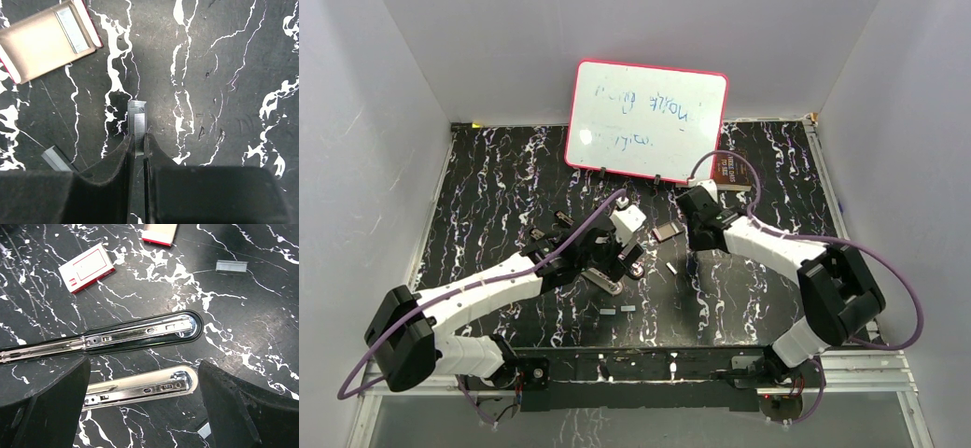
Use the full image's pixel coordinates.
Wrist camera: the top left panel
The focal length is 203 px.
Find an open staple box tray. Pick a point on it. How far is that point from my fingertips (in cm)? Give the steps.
Where the fingertips would meet: at (139, 138), depth ≈ 14.9 cm
Open staple box tray: at (42, 40), depth ≈ 15.7 cm
Ahead = object depth - fingertip depth = 15.7 - 14.9 = 0.8 cm
Right of the fingertips ≈ -7.6 cm
Down from the fingertips ≈ -7.6 cm
Distance = √(ahead² + right² + down²) = √(0.8² + (-7.6)² + (-7.6)²) = 10.8 cm
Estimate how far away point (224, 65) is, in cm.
18.3
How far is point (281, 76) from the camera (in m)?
0.19
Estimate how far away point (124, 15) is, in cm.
16.3
